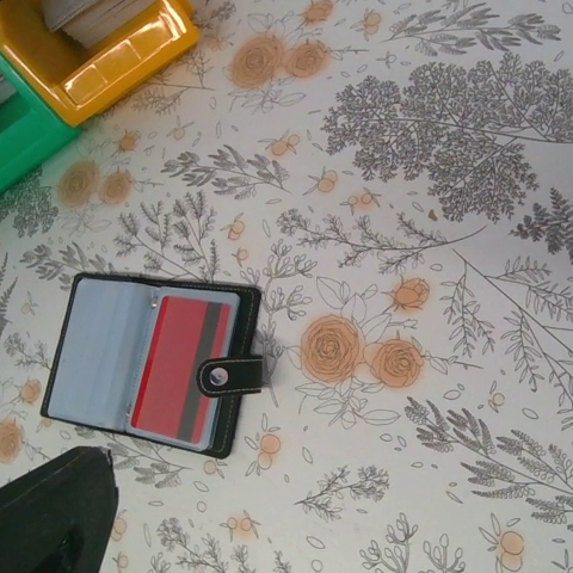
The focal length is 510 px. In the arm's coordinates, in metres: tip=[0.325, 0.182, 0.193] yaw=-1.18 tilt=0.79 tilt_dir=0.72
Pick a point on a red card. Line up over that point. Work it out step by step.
Red card: pixel (189, 333)
Where the gripper would land: (471, 457)
Offset right in the image ≈ -0.168 m
Offset up in the image ≈ 0.073 m
Image right, in the arm's axes = (cos(yaw), sin(yaw)) = (cos(-1.18), sin(-1.18)) = (0.381, -0.925)
Image up, in the arm's axes = (-sin(yaw), cos(yaw)) = (0.925, 0.381)
Move = offset right * image right + offset up * image up = -0.168 * (0.381, -0.925) + 0.073 * (0.925, 0.381) = (0.004, 0.183) m
Goal = tip + move = (0.325, 0.182) + (0.004, 0.183) = (0.329, 0.365) m
Length of the move = sqrt(0.004^2 + 0.183^2) = 0.183 m
Already lined up (within 0.02 m)? 0.183 >= 0.02, so no
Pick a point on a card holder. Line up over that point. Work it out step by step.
Card holder: pixel (158, 369)
Where the gripper would land: (471, 457)
Offset right in the image ≈ -0.189 m
Offset up in the image ≈ 0.052 m
Image right, in the arm's axes = (cos(yaw), sin(yaw)) = (cos(-1.18), sin(-1.18)) = (0.381, -0.925)
Image up, in the arm's axes = (-sin(yaw), cos(yaw)) = (0.925, 0.381)
Move = offset right * image right + offset up * image up = -0.189 * (0.381, -0.925) + 0.052 * (0.925, 0.381) = (-0.024, 0.195) m
Goal = tip + move = (0.325, 0.182) + (-0.024, 0.195) = (0.301, 0.377) m
Length of the move = sqrt((-0.024)^2 + 0.195^2) = 0.196 m
Already lined up (within 0.02 m)? 0.196 >= 0.02, so no
